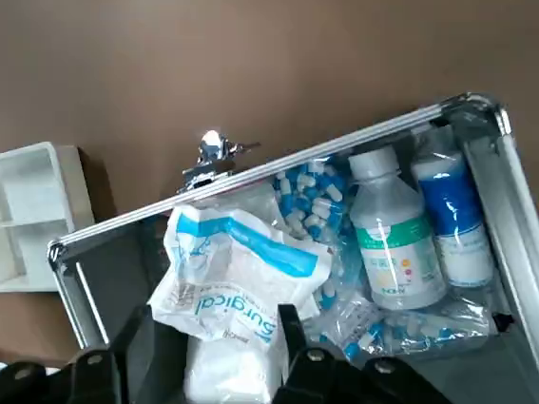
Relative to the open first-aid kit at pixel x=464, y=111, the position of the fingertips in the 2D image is lower.
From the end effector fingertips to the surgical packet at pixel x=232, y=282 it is 0.06 m.
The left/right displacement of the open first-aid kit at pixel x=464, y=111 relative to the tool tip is 0.09 m to the right.
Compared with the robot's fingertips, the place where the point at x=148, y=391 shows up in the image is lower.
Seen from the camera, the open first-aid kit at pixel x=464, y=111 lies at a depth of 0.14 m.
